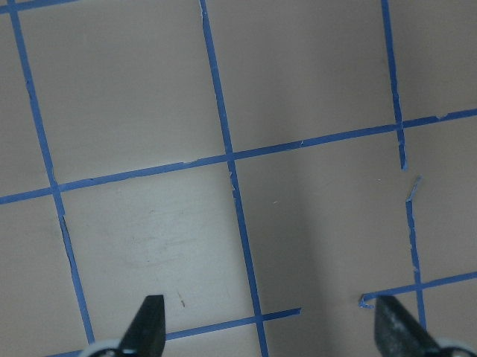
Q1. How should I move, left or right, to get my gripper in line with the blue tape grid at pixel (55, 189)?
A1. Going by the photo, left.

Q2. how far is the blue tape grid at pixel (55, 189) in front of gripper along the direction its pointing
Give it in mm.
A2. 309 millimeters.

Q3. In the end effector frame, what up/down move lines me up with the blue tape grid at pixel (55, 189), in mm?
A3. Roughly 10 millimeters up.

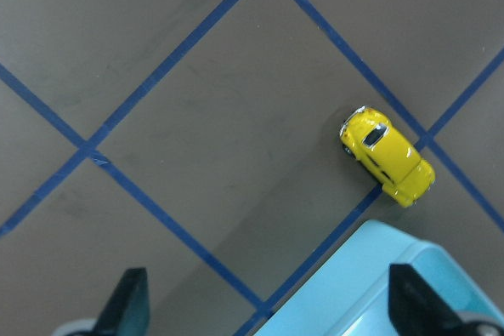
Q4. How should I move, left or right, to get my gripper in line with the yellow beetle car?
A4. Going by the photo, right.

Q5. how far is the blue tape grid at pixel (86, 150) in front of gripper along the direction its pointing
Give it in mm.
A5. 206 millimeters.

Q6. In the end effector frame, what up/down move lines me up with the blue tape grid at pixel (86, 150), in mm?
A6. Roughly 17 millimeters up.

